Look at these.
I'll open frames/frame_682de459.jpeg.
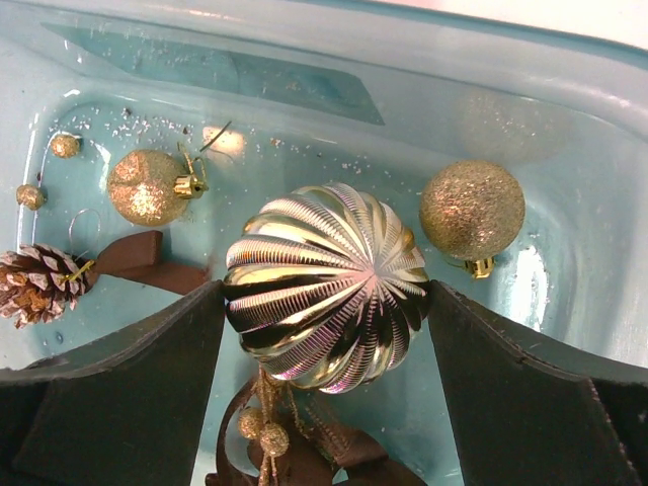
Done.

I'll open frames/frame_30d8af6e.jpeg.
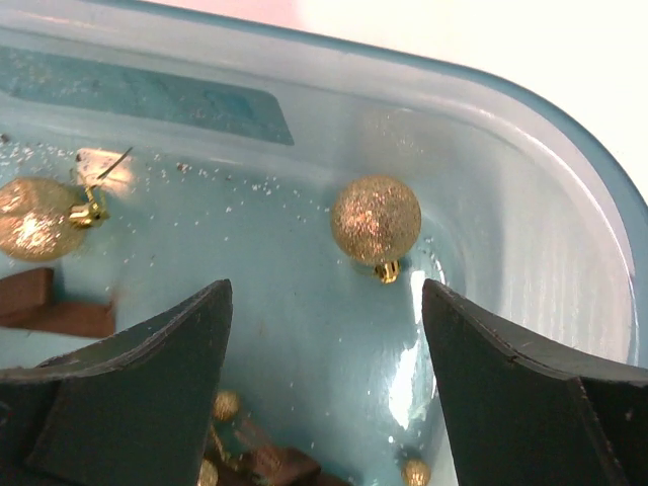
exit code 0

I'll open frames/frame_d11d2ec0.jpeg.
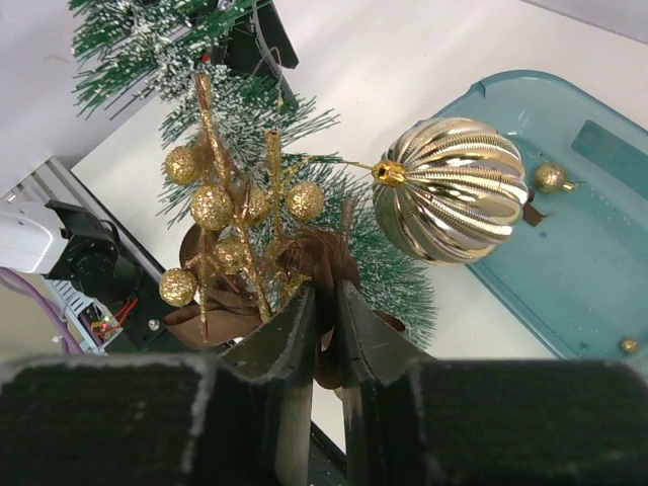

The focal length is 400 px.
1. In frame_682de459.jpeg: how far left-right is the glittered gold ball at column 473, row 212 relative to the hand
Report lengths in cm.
5.1 cm right
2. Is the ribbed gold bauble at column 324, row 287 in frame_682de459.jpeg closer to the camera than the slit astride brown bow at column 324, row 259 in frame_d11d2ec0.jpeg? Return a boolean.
true
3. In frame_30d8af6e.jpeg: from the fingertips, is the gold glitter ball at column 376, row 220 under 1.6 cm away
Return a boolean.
false
